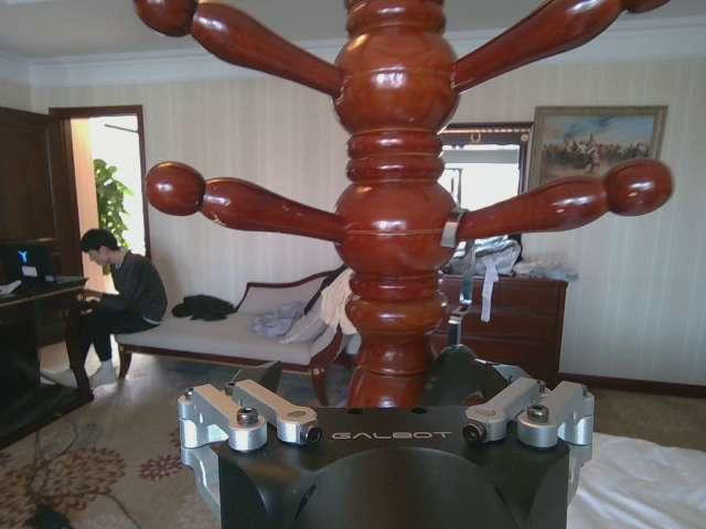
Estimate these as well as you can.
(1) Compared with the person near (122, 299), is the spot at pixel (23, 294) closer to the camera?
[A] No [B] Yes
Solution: B
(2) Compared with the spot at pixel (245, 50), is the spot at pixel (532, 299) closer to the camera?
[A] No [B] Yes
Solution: A
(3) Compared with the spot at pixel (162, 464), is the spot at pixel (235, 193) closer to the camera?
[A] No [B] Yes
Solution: B
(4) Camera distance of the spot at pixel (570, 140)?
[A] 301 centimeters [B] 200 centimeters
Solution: A
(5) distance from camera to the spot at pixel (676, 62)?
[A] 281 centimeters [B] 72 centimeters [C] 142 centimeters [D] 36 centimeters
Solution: A
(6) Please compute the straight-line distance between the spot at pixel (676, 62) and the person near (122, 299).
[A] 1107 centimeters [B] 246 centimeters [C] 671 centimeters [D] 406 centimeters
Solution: D
